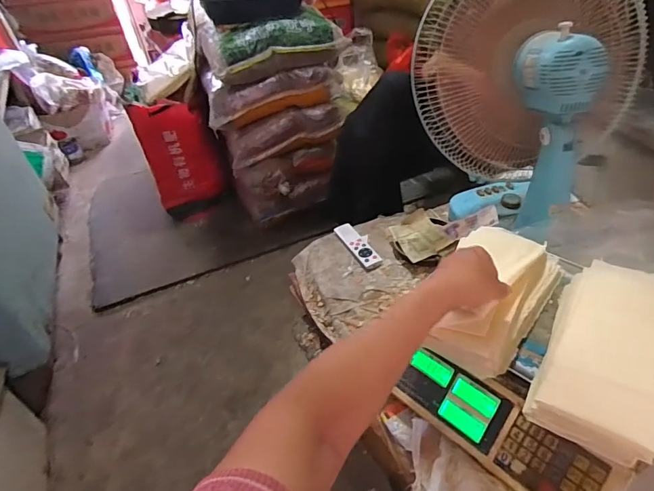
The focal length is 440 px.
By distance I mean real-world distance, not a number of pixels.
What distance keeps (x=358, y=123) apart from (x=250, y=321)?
0.695 m

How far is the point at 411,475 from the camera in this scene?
58.1 centimetres

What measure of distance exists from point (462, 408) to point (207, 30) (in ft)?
4.443

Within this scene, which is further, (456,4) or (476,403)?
(456,4)

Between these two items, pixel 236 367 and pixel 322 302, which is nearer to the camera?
pixel 322 302

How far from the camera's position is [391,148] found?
1223mm

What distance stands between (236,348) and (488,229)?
0.912 meters

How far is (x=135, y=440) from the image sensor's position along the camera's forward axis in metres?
1.184

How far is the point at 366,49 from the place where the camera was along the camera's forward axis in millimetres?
1925

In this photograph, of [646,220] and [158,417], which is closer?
[646,220]

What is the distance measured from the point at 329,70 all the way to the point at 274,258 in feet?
2.258

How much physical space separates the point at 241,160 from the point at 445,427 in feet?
3.975

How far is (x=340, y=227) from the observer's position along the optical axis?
98.3 cm

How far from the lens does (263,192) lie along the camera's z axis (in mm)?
1675

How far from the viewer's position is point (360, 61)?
1.883 m

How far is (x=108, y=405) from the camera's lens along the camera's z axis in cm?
123.6

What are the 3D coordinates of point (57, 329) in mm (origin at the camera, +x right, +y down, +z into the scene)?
(-824, 259, 1411)

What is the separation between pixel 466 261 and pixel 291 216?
126.4cm

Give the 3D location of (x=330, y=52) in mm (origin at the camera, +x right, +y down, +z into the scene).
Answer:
(13, -649, 1479)

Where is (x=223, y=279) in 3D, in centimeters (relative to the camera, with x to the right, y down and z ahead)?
(-37.1, 12.3, 161.3)

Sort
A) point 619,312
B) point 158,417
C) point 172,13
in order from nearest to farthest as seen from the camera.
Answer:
point 619,312
point 158,417
point 172,13

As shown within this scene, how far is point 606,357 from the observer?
453 millimetres

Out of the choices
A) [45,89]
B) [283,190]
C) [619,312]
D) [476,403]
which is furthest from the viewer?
[45,89]
